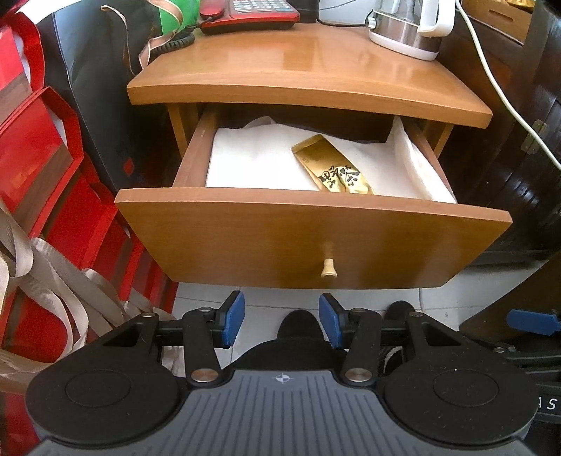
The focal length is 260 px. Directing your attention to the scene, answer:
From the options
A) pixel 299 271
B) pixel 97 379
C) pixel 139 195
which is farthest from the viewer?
pixel 299 271

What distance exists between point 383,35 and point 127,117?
0.426m

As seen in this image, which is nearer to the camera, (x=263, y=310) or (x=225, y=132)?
(x=225, y=132)

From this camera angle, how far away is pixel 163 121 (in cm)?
40.1

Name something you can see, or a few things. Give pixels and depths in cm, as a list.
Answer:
- gold packet (331,164): 33.4 cm
- red telephone (249,13): 32.0 cm
- kettle (406,27): 28.3 cm
- open drawer (311,241): 22.2 cm

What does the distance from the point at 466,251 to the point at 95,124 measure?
446 mm

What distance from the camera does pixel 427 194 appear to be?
0.884 ft

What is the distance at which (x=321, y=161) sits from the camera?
1.108ft

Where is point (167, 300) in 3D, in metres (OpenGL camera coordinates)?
(-0.256, -0.141, -0.533)

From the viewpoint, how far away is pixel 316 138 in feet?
1.180

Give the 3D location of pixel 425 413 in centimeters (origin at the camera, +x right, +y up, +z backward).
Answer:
(3.3, -4.0, -4.3)

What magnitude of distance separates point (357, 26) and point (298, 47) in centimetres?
26.9

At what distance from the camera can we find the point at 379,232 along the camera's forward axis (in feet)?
0.676

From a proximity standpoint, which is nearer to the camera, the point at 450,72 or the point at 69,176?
the point at 69,176

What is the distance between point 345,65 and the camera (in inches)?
10.15

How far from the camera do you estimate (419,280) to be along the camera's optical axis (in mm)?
283

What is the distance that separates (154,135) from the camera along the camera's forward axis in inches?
15.09

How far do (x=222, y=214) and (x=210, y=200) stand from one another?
0.053 feet
